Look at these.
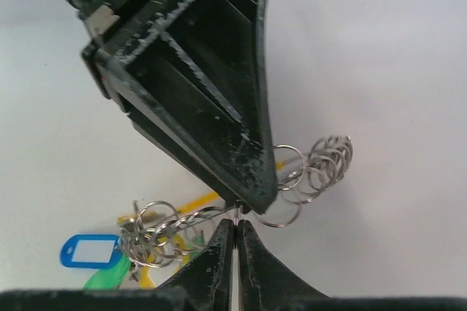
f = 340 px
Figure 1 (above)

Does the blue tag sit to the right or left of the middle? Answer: left
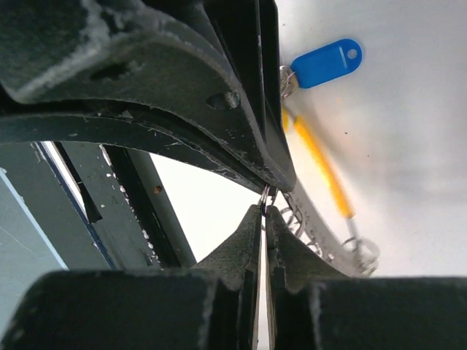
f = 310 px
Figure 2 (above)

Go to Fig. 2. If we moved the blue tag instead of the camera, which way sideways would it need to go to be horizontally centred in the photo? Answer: left
